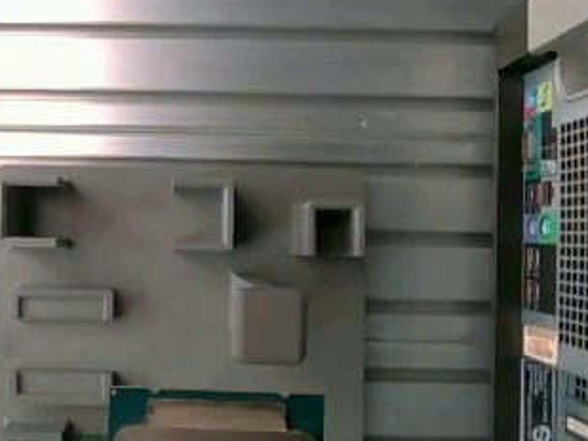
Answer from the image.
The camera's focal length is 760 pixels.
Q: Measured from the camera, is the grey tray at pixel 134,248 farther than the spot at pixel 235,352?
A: yes
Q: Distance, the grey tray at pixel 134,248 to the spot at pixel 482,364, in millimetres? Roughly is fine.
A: 213mm
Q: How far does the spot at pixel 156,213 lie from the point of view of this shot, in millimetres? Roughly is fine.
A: 432mm
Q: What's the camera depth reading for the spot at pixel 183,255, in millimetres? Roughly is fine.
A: 433mm
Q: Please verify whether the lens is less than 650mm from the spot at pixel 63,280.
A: yes
